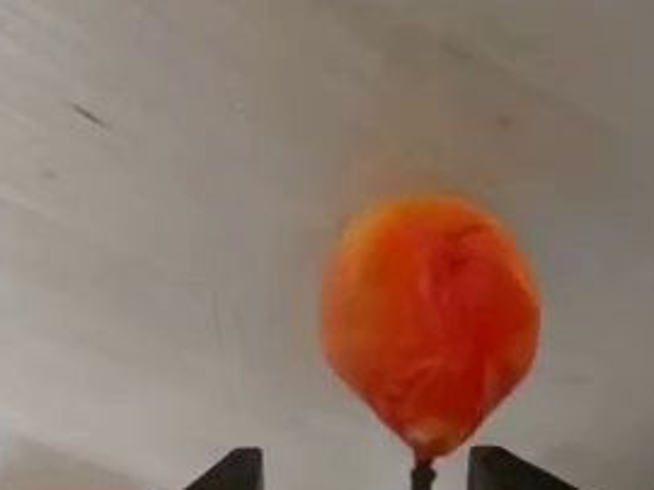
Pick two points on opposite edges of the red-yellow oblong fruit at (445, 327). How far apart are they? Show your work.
Real size ≈ 3.1 cm
Endpoints: (348, 224), (508, 394)
Apparent size = √((508 - 348)² + (394 - 224)²) = 233 px
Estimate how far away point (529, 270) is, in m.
0.113
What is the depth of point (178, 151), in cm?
10.8
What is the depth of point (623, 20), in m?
0.092
